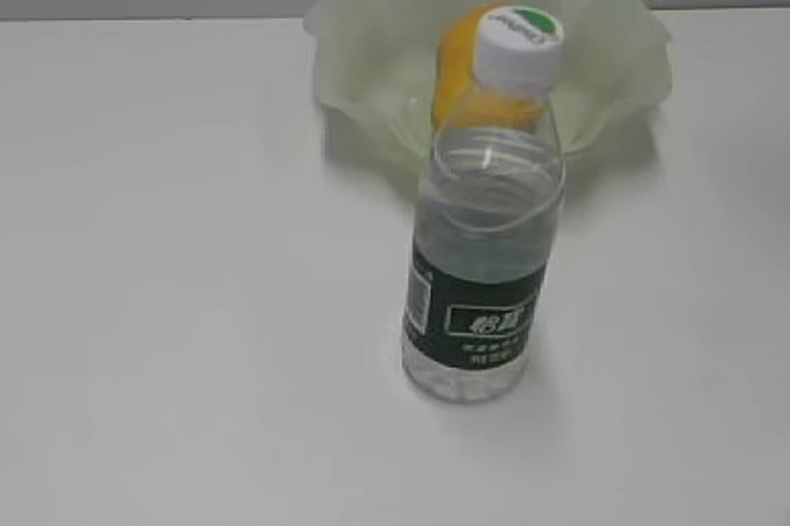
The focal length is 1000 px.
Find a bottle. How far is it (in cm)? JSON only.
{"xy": [496, 177], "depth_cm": 36.6}
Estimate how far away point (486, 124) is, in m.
0.365
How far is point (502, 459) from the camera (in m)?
0.431
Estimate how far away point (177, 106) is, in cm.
60.9
